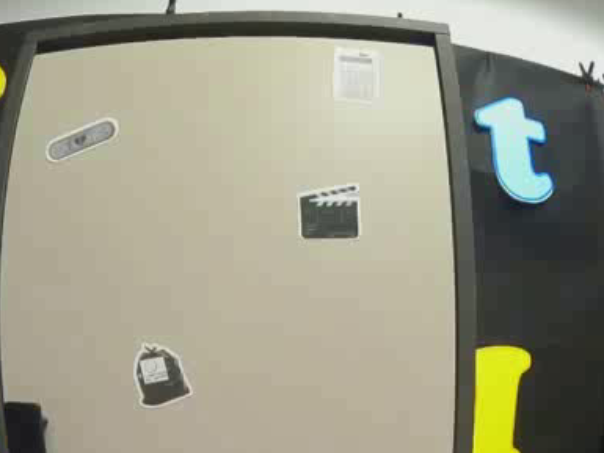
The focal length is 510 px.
<question>how far away is the shoe cabinet door at pixel (231, 362) from the camera in this shot
(in inches)</question>
<answer>about 14.4 inches</answer>
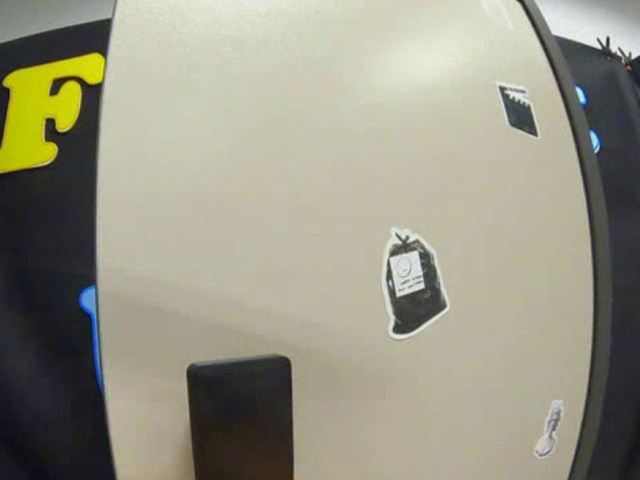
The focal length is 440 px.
<question>how far away is the spot at pixel (610, 479) from the camera in this shot
(in inches)</question>
<answer>about 35.2 inches</answer>
